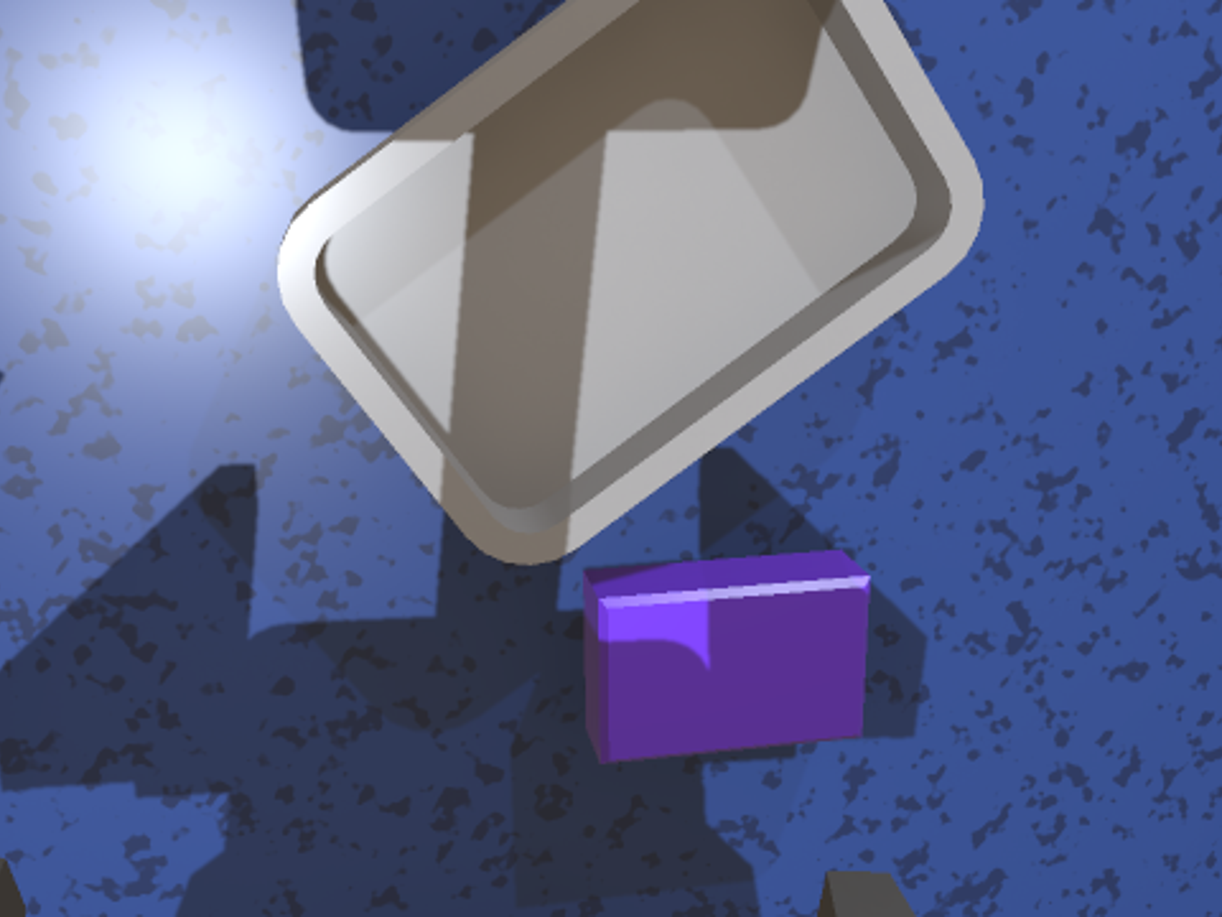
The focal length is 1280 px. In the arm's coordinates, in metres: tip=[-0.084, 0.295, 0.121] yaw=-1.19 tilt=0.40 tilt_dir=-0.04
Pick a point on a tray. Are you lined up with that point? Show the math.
Tray: at (627, 248)
Going straight down, the gripper lands at: (369, 471)
Gap right in the picture ≈ 0.040 m
Gap up in the picture ≈ 0.036 m
Picture right, in the arm's axes = (cos(yaw), sin(yaw)) = (cos(-1.19), sin(-1.19)) = (0.372, -0.928)
Picture up, in the arm's axes = (-sin(yaw), cos(yaw)) = (0.928, 0.372)
Move = gap right · picture right + gap up · picture up = 0.040 · (0.372, -0.928) + 0.036 · (0.928, 0.372) = (0.048, -0.024) m
Goal = tip + move = (-0.084, 0.295) + (0.048, -0.024) = (-0.036, 0.271) m
Length of the move = √(0.048² + (-0.024)²) = 0.054 m
Lined up (within 0.02 m)? 0.054 ≥ 0.02, so no
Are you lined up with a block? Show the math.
Block: at (724, 655)
Going straight down, the gripper lands at: (369, 471)
Gap right in the picture ≈ 0.055 m
Gap up in the picture ≈ -0.029 m
Picture right, in the arm's axes = (cos(yaw), sin(yaw)) = (cos(-1.19), sin(-1.19)) = (0.372, -0.928)
Picture up, in the arm's axes = (-sin(yaw), cos(yaw)) = (0.928, 0.372)
Move = gap right · picture right + gap up · picture up = 0.055 · (0.372, -0.928) + (-0.029) · (0.928, 0.372) = (-0.006, -0.062) m
Goal = tip + move = (-0.084, 0.295) + (-0.006, -0.062) = (-0.090, 0.233) m
Length of the move = √((-0.006)² + (-0.062)²) = 0.062 m
Lined up (within 0.02 m)? 0.062 ≥ 0.02, so no
